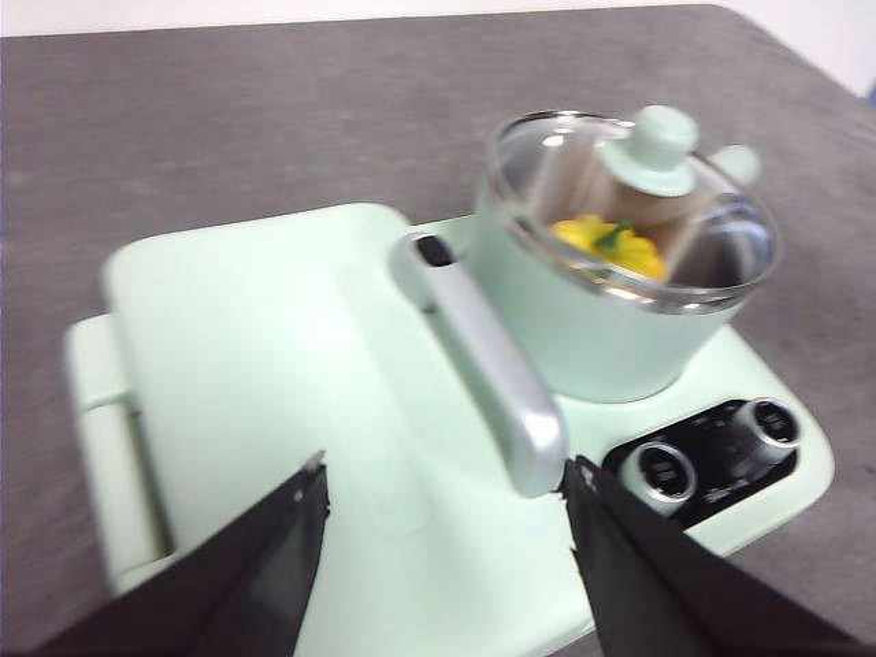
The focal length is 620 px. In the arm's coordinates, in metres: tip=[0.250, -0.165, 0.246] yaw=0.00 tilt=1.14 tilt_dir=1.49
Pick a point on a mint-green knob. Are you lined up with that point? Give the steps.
Mint-green knob: at (649, 160)
Going straight down, the gripper lands: below the image
Offset right in the image ≈ 0.107 m
Offset up in the image ≈ 0.209 m
Image right, in the arm's axes = (cos(yaw), sin(yaw)) = (cos(0.00), sin(0.00)) = (1.000, 0.000)
Image up, in the arm's axes = (-sin(yaw), cos(yaw)) = (0.000, 1.000)
Move = offset right · image right + offset up · image up = 0.107 · (1.000, 0.000) + 0.209 · (0.000, 1.000) = (0.107, 0.209) m
New position = tip + move = (0.250, -0.165) + (0.107, 0.209) = (0.357, 0.044) m
Distance to move = √(0.107² + 0.209²) = 0.235 m
Lined up (within 0.02 m)? 0.235 ≥ 0.02, so no
